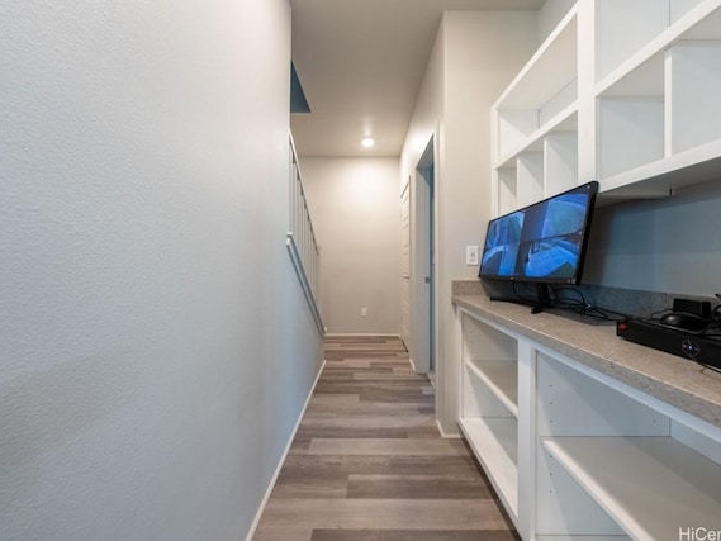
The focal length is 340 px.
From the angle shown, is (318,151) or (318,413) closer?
(318,413)

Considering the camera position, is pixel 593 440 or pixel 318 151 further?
pixel 318 151

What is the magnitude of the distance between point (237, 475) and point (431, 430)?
135 centimetres

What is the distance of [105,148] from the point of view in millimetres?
618

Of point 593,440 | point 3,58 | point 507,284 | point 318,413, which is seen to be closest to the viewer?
point 3,58

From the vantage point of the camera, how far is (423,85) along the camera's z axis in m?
2.85

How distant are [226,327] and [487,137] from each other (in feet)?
6.04

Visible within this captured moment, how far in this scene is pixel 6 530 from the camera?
46 cm

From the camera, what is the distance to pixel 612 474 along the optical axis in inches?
34.9

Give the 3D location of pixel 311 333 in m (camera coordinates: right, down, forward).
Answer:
(-0.40, 0.53, 2.83)

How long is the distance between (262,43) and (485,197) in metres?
1.46

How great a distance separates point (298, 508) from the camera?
1.51 m

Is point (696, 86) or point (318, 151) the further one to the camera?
point (318, 151)

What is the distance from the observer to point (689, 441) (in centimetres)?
100

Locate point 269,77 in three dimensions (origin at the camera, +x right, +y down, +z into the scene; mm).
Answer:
(-442, -945, 1672)

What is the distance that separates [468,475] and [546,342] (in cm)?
111

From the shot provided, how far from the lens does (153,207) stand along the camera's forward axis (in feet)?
2.49

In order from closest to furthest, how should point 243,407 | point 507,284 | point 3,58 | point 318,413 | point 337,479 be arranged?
point 3,58 < point 243,407 < point 337,479 < point 507,284 < point 318,413

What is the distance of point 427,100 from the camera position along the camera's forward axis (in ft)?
8.76

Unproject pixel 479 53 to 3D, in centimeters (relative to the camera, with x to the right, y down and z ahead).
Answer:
(75, -136, 206)

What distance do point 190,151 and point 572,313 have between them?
149cm

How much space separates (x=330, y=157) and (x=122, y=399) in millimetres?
4775

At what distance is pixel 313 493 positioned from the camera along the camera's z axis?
5.26 ft
